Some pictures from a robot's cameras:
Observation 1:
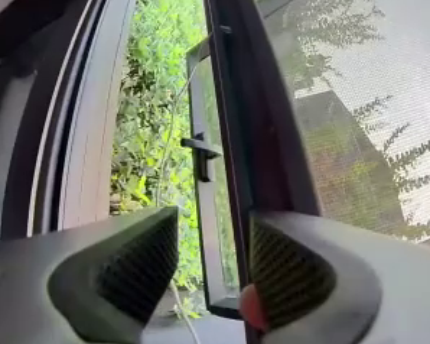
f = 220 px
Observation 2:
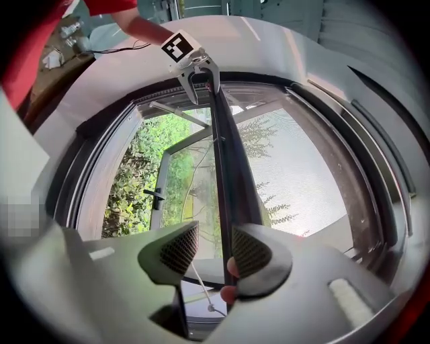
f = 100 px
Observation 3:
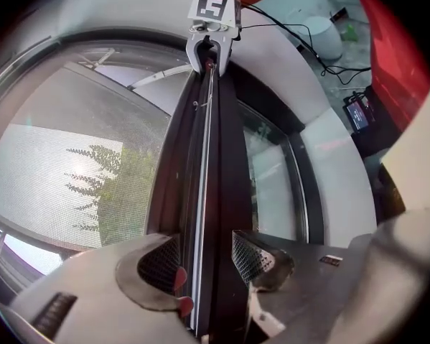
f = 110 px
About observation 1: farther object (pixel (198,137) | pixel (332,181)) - Pixel (198,137)
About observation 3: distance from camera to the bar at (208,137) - 5 in
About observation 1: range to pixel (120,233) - 3 in
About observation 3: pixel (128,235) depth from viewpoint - 12 in
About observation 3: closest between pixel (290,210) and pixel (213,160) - Pixel (213,160)
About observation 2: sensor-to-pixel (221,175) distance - 5 in
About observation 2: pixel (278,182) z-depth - 12 in
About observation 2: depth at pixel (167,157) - 26 in
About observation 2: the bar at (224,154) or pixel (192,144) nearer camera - The bar at (224,154)
